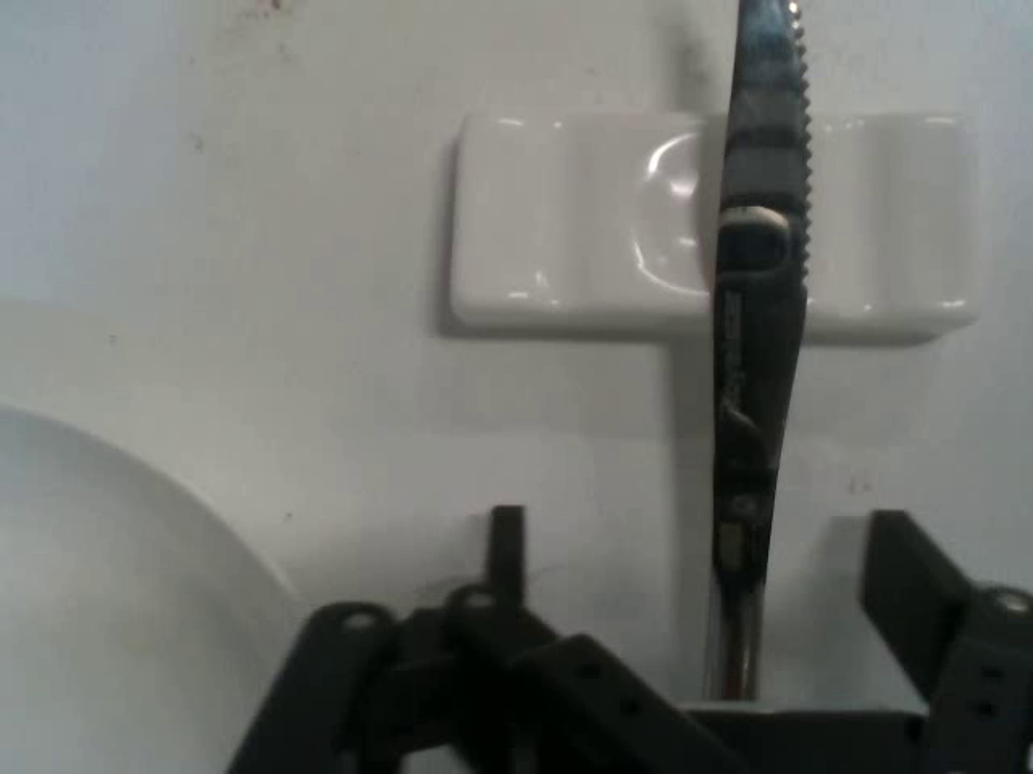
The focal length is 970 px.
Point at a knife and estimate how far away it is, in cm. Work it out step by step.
Position in the image: (757, 323)
Edges: (715, 348), (800, 351)
Size in pixels = sqrt((800 - 715)^2 + (351 - 348)^2) = 85 px
Physical size ≈ 1.6 cm
Distance from the camera = focal length * physical size / size in pixels = 970 * 1.6 / 85 = 18.3 cm
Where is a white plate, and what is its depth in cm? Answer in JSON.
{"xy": [96, 597], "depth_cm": 19.9}
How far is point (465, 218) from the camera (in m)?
0.19
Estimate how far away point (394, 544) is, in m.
0.20
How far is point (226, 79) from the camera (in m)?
0.20
